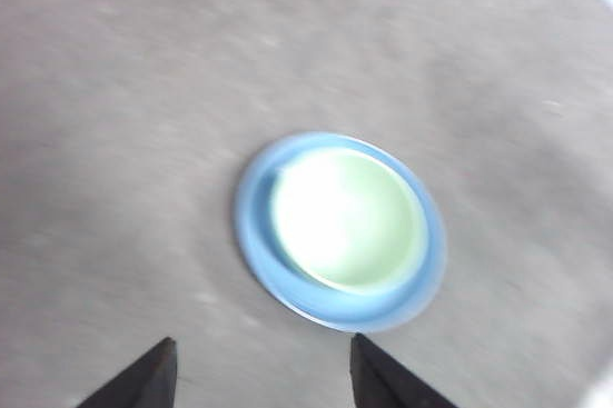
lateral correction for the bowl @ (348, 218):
right
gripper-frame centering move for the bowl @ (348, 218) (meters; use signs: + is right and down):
0.082, 0.094
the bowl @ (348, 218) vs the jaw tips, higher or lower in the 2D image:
higher
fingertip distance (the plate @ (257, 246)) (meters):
0.330
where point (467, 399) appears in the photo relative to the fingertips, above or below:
below
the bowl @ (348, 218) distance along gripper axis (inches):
14.5
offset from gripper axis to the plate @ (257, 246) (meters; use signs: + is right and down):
-0.008, 0.102
